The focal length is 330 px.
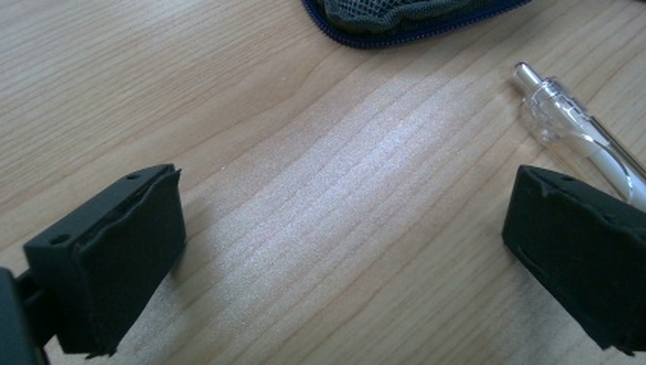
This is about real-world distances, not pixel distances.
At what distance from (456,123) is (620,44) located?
0.079 m

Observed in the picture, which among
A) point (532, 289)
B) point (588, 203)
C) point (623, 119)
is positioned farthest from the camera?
point (623, 119)

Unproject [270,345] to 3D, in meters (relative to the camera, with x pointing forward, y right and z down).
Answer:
(0.086, -0.014, 0.043)

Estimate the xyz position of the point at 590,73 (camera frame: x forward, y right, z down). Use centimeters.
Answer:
(12.2, 9.9, -4.1)

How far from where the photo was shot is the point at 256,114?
0.371ft

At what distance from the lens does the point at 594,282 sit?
0.061 meters

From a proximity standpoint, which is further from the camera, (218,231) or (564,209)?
(218,231)

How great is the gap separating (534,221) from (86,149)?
0.433 ft

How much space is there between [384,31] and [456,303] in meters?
0.091

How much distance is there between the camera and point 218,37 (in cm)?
12.6

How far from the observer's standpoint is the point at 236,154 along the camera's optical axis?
107 millimetres

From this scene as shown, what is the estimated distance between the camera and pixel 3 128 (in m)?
0.110

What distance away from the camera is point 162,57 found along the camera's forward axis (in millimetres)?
123

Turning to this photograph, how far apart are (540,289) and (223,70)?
12.4cm

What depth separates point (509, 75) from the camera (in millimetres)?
121

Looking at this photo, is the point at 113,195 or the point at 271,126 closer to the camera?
the point at 113,195

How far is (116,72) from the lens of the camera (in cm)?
12.0
